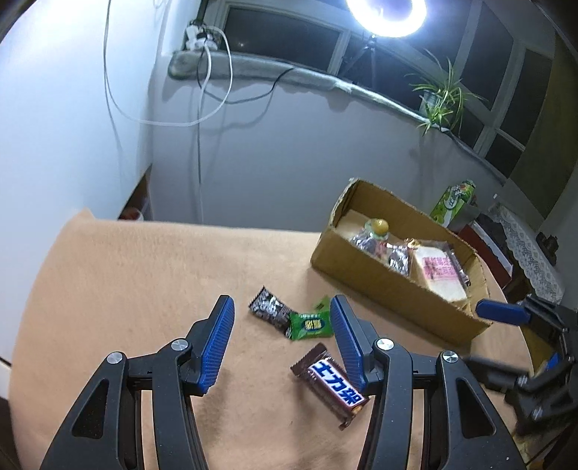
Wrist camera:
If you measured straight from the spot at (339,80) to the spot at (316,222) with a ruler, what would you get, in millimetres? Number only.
496
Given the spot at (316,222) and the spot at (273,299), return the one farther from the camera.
spot at (316,222)
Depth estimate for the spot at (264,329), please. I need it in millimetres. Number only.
196
